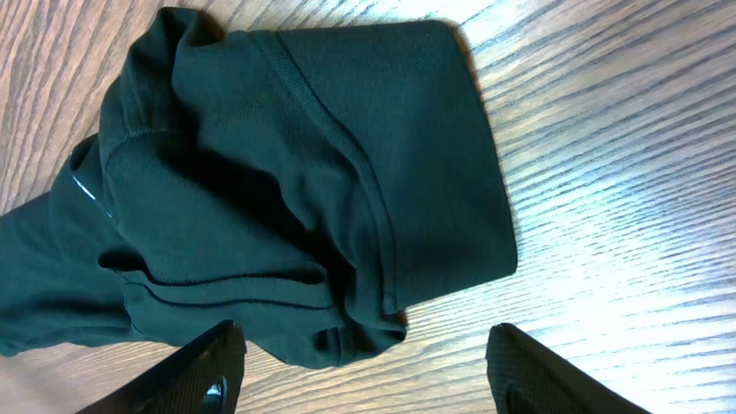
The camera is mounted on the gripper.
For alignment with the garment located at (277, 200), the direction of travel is left.
